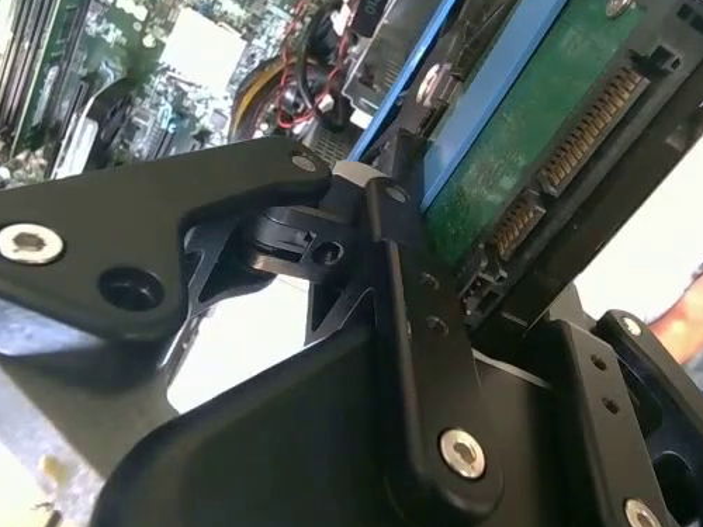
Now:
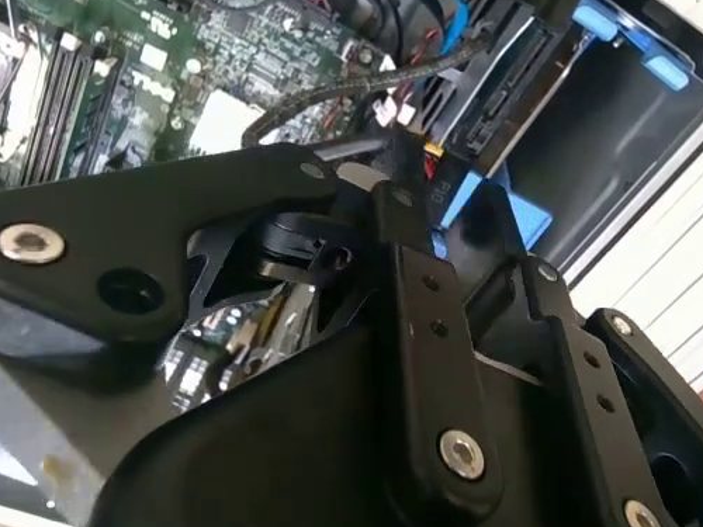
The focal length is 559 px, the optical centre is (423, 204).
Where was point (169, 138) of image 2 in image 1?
[141, 56]
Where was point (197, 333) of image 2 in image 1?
hidden
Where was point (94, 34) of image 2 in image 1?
out of view
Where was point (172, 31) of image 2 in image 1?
out of view
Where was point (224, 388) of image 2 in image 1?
hidden
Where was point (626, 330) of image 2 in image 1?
on the gripper
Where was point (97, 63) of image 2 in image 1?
out of view
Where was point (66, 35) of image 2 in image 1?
out of view
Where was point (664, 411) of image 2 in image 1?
on the gripper
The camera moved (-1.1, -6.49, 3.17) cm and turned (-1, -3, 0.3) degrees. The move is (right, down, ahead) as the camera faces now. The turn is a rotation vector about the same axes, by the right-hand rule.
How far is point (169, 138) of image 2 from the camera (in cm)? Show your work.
Same point in image 1: (141, 56)
Lens distortion: small
Corrected for the turn = (141, 56) rotated by (1, 3, -0.3) degrees = (175, 51)
Disparity in y = 51 - 138 = -87 px
Pixels from centre = 51 - 204 = -153 px
Depth = (focal length * move down - pixels from centre * move ahead) / disparity = (559 * (-6.49) - (-153) * 3.17) / (-87) = (-3627.91 - (-485.01)) / (-87) = -3142.9 / (-87) = 36.1 cm
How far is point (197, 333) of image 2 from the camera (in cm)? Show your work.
Same point in image 1: hidden, so can't triangulate
Depth ≈ 42.8 cm
